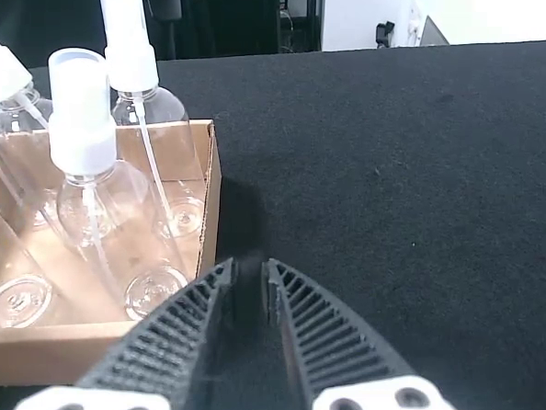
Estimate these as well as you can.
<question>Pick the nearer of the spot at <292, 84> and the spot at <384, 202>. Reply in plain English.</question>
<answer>Looks like the spot at <384, 202>.</answer>
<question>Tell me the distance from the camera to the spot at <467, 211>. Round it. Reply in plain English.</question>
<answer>It's 26 centimetres away.</answer>
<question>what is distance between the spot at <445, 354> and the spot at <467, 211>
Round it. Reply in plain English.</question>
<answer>10 centimetres</answer>
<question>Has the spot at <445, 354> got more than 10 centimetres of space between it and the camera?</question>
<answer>yes</answer>
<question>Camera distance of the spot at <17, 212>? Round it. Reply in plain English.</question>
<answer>It's 28 centimetres away.</answer>
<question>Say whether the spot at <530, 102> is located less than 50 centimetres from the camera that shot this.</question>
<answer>yes</answer>
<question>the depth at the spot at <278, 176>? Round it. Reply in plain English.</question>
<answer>Estimated at 29 centimetres.</answer>
